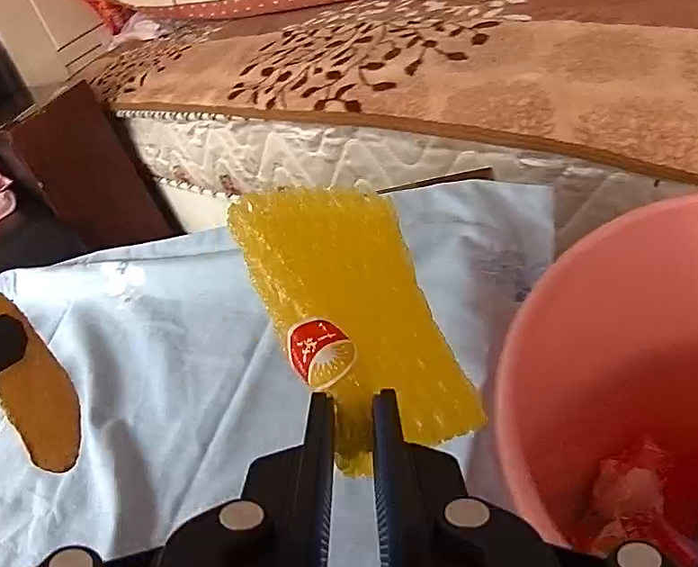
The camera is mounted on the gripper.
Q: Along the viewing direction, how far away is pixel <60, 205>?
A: The camera is separated from pixel <60, 205> by 93.3 centimeters.
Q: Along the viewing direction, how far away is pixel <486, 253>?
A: The camera is separated from pixel <486, 253> by 30.9 centimeters.
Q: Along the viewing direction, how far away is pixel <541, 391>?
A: The camera is separated from pixel <541, 391> by 23.1 centimeters.
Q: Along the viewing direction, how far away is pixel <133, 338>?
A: The camera is separated from pixel <133, 338> by 36.8 centimeters.
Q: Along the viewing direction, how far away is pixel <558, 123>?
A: The camera is separated from pixel <558, 123> by 40.5 centimeters.
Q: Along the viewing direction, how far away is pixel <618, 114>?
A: The camera is separated from pixel <618, 114> by 37.3 centimeters.
